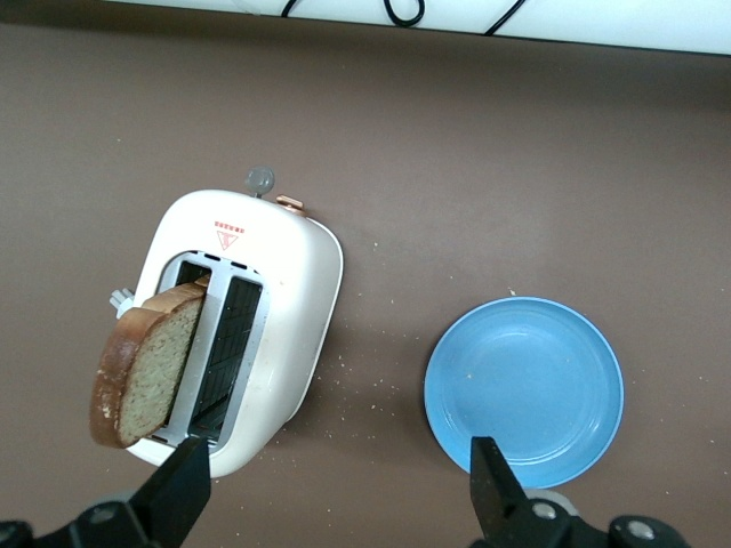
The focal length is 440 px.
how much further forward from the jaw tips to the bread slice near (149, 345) 11.6 centimeters
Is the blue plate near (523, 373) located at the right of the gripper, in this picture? Yes
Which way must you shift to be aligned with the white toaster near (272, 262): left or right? Left
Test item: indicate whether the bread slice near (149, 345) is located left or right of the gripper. Left
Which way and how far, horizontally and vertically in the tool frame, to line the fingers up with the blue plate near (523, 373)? Right by 17.3 centimeters, down by 6.4 centimeters
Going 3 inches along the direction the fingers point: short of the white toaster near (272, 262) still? Yes
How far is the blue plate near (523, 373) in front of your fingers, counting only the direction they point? 29.8 centimeters
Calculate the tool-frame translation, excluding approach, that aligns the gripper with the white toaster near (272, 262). Left by 6.1 centimeters, up by 6.0 centimeters
